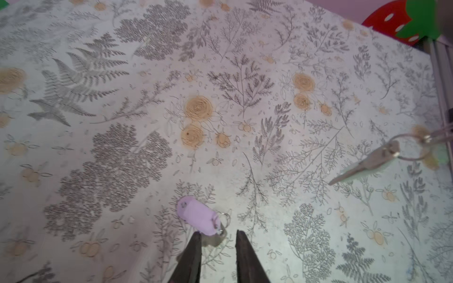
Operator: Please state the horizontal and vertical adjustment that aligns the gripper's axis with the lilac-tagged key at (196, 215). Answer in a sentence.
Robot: Move the gripper 0.023 m to the left and 0.043 m down.
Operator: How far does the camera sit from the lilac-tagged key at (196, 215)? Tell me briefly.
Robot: Close to 0.163 m.
